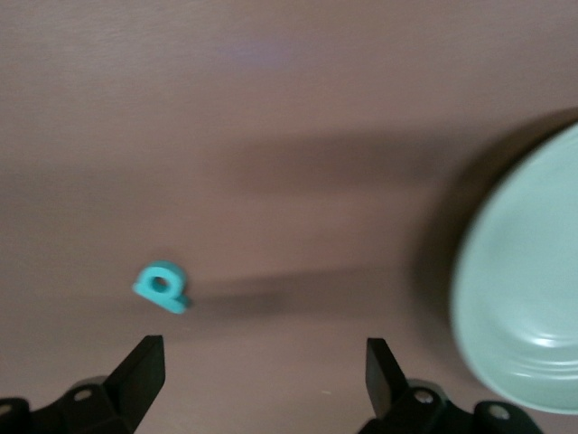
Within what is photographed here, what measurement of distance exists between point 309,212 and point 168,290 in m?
0.10

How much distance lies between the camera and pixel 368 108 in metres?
0.18

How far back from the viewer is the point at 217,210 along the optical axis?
19.8 centimetres

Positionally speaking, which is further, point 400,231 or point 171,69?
point 400,231

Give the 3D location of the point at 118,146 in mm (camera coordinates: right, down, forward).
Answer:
(-91, -38, 184)

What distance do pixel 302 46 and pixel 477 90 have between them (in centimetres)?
9.3

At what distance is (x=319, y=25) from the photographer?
16.8 centimetres

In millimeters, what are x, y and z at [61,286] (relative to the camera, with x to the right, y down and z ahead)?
(-140, 41, 211)

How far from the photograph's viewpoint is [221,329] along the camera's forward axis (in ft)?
0.74

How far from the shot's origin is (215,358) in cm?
23.2

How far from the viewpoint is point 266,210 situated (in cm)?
19.9

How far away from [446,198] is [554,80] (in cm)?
7.9

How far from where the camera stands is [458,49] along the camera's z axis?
0.568 ft

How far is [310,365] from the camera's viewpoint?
0.775 ft

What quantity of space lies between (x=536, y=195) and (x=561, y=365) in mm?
126

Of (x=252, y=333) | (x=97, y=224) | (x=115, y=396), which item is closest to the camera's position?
(x=115, y=396)

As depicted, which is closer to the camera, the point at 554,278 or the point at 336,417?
the point at 554,278

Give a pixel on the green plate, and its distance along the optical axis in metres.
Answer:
[533, 298], 0.216 metres
